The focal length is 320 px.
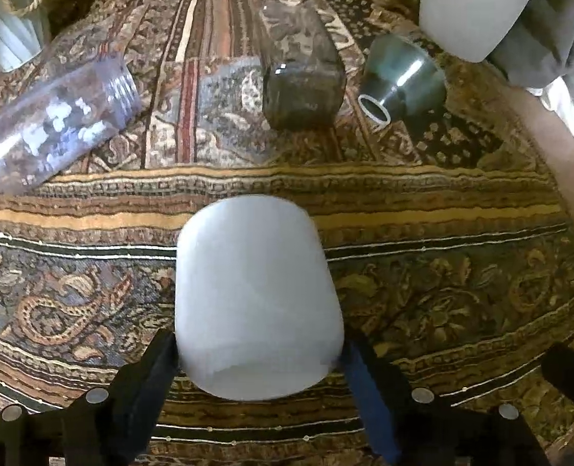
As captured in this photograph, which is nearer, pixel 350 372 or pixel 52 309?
pixel 350 372

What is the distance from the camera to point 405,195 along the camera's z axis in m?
0.21

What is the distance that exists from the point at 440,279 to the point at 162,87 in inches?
10.58

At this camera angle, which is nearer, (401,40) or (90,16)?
(401,40)

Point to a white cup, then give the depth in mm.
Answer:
[255,295], 97 mm

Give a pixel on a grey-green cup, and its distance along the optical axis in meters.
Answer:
(404, 77), 0.203 meters

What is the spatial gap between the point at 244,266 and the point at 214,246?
14 millimetres

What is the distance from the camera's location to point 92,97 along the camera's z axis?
16.9cm

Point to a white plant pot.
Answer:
(473, 7)

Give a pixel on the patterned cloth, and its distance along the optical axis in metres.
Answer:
[441,285], 0.183 metres

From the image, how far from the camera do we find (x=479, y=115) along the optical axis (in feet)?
0.88

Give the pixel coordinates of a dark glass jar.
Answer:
(301, 76)

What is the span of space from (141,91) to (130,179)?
10.3cm

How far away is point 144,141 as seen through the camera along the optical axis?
21.2cm

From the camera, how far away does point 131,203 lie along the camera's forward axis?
18.9cm

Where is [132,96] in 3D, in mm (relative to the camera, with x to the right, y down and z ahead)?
(-108, -100, 190)

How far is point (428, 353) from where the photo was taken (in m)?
0.16

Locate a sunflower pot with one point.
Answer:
(2, 25)

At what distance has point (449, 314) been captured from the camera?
174 millimetres

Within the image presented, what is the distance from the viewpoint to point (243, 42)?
0.927 ft

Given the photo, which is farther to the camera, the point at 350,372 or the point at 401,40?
the point at 401,40

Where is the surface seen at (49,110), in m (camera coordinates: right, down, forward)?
(-0.156, -0.086, 0.154)

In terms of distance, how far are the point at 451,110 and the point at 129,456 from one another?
34.1cm
